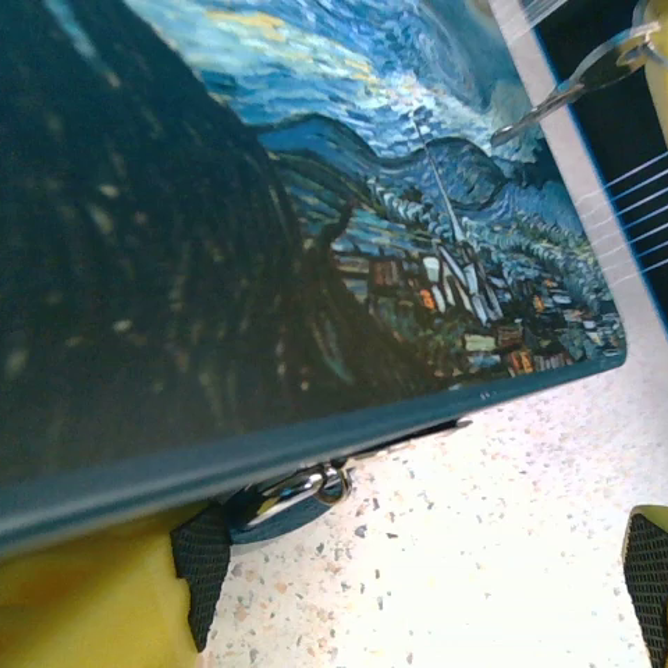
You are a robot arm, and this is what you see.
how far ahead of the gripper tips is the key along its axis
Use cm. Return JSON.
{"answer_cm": 3.4}
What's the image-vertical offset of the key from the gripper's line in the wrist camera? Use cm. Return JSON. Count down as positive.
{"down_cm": -7.3}
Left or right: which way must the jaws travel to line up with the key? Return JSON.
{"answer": "right"}
